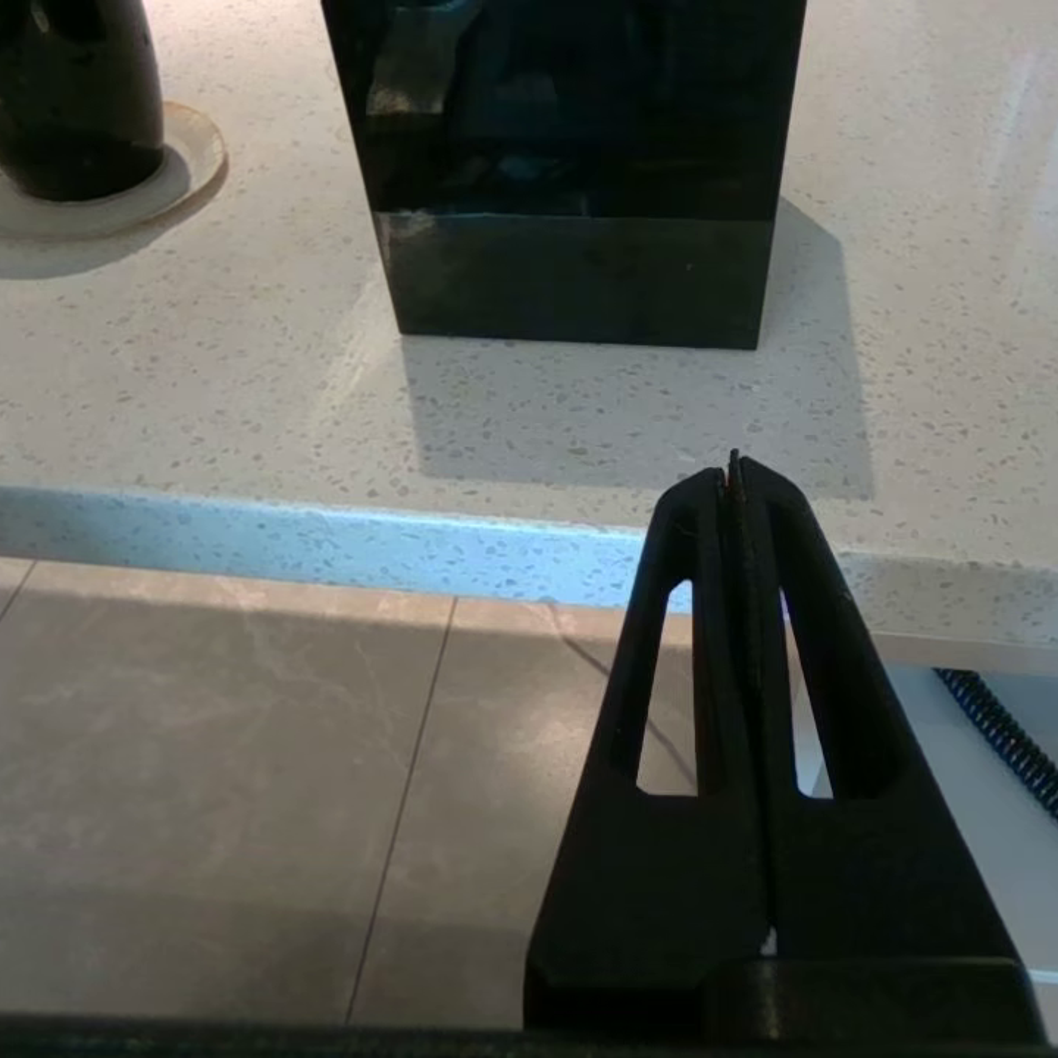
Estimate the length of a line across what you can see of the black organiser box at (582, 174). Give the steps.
True span ≈ 12.0 cm
Edges: (363, 174), (781, 174)
Span in pixels = 781 - 363 = 418 px
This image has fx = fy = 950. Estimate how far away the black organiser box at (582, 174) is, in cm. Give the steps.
Distance = focal length × true span / span in pixels = 950 × 12.0 / 418 = 27.3 cm
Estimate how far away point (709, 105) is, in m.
0.25
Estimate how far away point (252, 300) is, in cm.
33.6
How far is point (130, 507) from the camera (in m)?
0.28
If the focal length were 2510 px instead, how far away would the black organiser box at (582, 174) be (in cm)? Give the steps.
Distance = focal length × true span / span in pixels = 2510 × 12.0 / 418 = 72.1 cm
